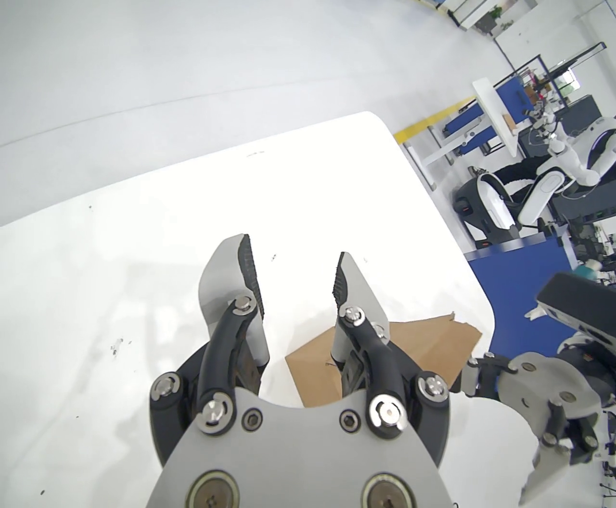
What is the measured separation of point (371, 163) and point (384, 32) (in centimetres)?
354.6

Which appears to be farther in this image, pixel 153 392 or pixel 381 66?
pixel 381 66

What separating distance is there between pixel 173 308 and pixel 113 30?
5.128 feet

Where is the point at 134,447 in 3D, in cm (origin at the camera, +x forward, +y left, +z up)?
(17.3, 13.4, -15.1)

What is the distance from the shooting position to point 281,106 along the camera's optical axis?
1.425 meters

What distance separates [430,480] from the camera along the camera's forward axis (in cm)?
4.8

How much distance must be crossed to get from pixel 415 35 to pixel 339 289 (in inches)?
192.97

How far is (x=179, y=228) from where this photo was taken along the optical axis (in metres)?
0.238

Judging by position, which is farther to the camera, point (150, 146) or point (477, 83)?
point (477, 83)

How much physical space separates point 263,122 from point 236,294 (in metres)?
1.473

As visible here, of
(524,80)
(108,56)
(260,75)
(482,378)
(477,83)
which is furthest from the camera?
(524,80)

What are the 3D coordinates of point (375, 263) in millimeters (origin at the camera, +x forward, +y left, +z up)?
(381, -125, -5)

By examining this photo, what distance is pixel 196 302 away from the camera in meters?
0.228

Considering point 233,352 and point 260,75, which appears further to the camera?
point 260,75

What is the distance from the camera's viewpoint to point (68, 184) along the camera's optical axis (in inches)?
30.28

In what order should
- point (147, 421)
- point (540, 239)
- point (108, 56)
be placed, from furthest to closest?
point (108, 56)
point (540, 239)
point (147, 421)

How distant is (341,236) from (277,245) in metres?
0.114

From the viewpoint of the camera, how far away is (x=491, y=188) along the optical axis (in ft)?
6.613

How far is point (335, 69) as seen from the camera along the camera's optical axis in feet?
6.098

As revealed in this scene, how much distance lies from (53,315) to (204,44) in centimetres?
168.9

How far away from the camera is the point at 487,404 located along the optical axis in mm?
449

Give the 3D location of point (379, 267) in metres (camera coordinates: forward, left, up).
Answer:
(0.384, -0.134, -0.011)

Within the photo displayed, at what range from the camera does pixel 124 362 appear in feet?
0.610
